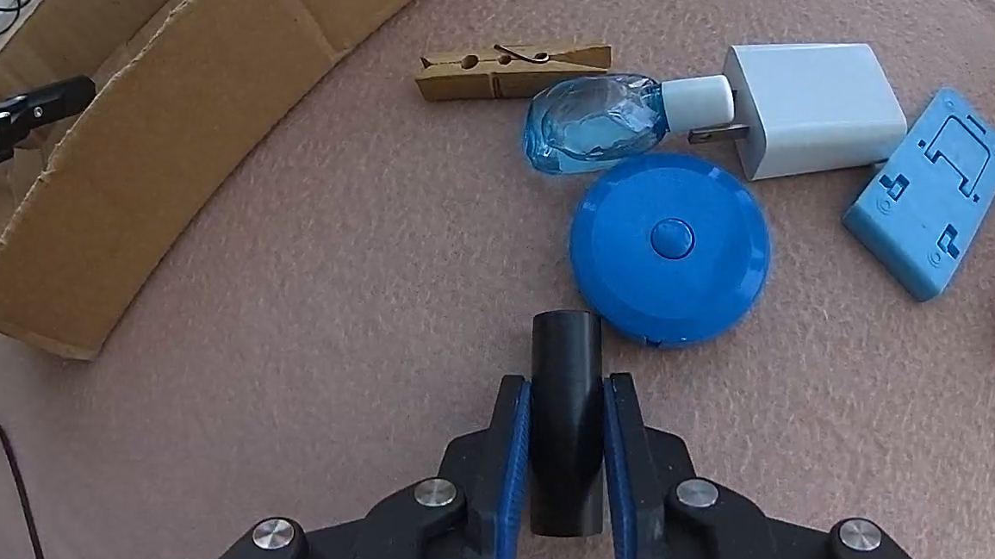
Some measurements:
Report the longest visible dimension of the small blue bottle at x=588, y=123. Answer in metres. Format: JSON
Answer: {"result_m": 0.055}
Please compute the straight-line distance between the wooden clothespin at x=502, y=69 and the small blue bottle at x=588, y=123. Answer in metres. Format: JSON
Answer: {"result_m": 0.036}
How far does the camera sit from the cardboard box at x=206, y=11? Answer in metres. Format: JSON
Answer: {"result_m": 0.108}
